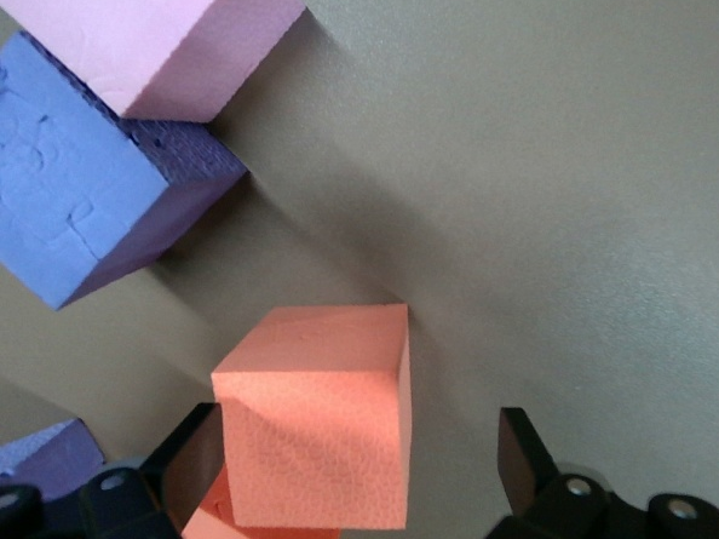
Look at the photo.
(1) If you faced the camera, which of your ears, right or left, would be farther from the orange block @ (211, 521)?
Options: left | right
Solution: left
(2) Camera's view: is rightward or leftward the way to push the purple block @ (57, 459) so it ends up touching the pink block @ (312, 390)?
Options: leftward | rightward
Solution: rightward
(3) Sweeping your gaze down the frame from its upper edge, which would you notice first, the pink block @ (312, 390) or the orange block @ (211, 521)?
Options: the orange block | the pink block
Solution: the pink block
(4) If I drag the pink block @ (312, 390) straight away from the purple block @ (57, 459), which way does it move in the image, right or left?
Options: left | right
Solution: right
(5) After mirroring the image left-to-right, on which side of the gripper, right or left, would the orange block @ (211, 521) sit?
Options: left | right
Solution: right
